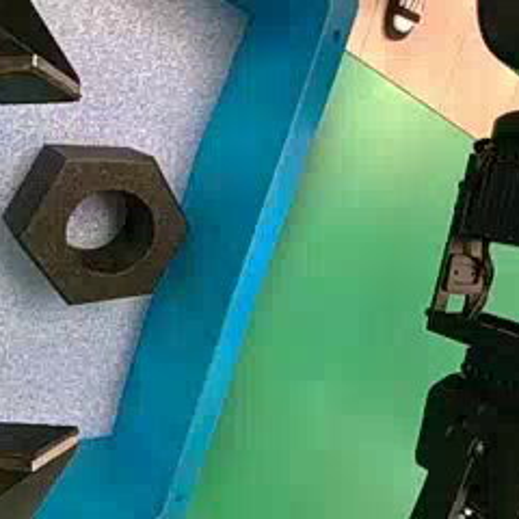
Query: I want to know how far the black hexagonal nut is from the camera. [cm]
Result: 29.2
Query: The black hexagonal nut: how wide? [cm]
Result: 9.6
